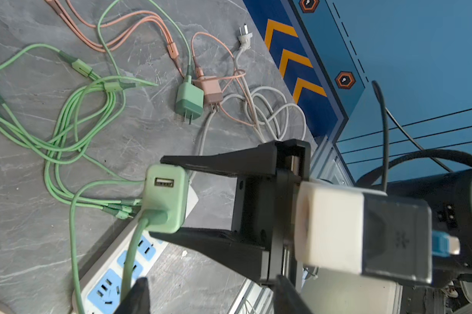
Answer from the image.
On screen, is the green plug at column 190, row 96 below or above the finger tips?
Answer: above
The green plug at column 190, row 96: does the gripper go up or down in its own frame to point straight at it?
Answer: down
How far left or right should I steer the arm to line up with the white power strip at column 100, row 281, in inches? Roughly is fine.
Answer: 5in left
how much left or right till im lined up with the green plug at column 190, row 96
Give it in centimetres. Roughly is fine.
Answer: 3cm left
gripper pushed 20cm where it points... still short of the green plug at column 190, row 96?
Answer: yes
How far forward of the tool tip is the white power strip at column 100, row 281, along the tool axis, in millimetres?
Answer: 131mm
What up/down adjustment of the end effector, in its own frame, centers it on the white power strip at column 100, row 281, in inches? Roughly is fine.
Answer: 7in down
